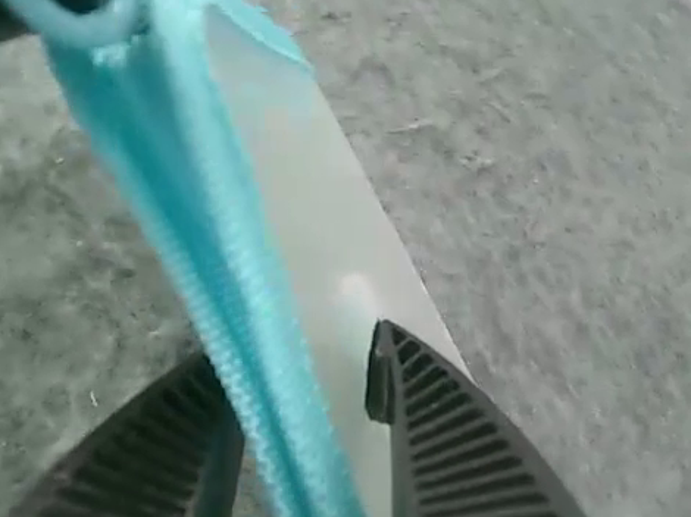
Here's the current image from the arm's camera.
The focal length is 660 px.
Q: Distance of the surface at (46, 492) from the lens? Use centimetres.
A: 8.2
Q: What's the range from the camera to the surface at (563, 307)? Use centimetres.
A: 26.2
Q: Is the camera closer to the surface at (61, 193) than to the surface at (166, 448)?
A: No
Q: Looking at this photo, what's the depth of the surface at (12, 235)? Use centimetres.
A: 19.4
Q: Tell me how far into the scene the surface at (185, 404) sits, measured from the camera. Use centimetres.
A: 10.3
Q: Camera-to-surface at (453, 325) range? Use centimetres.
A: 24.0
